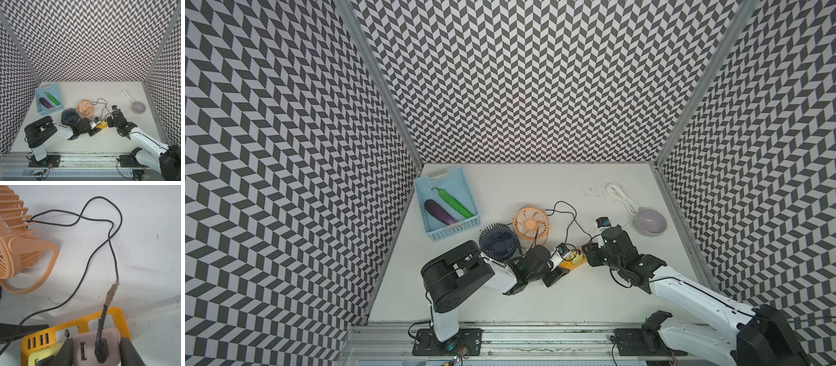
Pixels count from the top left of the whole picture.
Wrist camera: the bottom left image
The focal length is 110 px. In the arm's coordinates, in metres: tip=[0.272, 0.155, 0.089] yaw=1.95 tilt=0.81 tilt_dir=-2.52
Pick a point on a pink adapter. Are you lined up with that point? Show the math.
Pink adapter: at (111, 347)
Going straight down, the gripper lands at: (93, 342)
Error right in the picture ~ 0.015 m
Error up in the picture ~ 0.000 m
Picture right, in the arm's axes = (cos(yaw), sin(yaw)) = (cos(1.95), sin(1.95)) = (-0.370, 0.929)
Picture up, in the arm's axes = (-sin(yaw), cos(yaw)) = (-0.929, -0.370)
Move = error right * picture right + error up * picture up = 0.015 * (-0.370, 0.929) + 0.000 * (-0.929, -0.370) = (-0.006, 0.014) m
Target = tip + move = (0.272, 0.155) + (-0.006, 0.014) = (0.266, 0.169) m
Length of the move = sqrt((-0.006)**2 + 0.014**2) = 0.015 m
Lined up (within 0.02 m)? 0.015 < 0.02, so yes
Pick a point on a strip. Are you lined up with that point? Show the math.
Strip: at (83, 321)
Going straight down, the gripper lands at: (93, 342)
Error right in the picture ~ -0.027 m
Error up in the picture ~ 0.014 m
Picture right, in the arm's axes = (cos(yaw), sin(yaw)) = (cos(1.95), sin(1.95)) = (-0.370, 0.929)
Picture up, in the arm's axes = (-sin(yaw), cos(yaw)) = (-0.929, -0.370)
Move = error right * picture right + error up * picture up = -0.027 * (-0.370, 0.929) + 0.014 * (-0.929, -0.370) = (-0.003, -0.030) m
Target = tip + move = (0.272, 0.155) + (-0.003, -0.030) = (0.269, 0.125) m
Length of the move = sqrt((-0.003)**2 + (-0.030)**2) = 0.030 m
Lined up (within 0.02 m)? 0.030 >= 0.02, so no
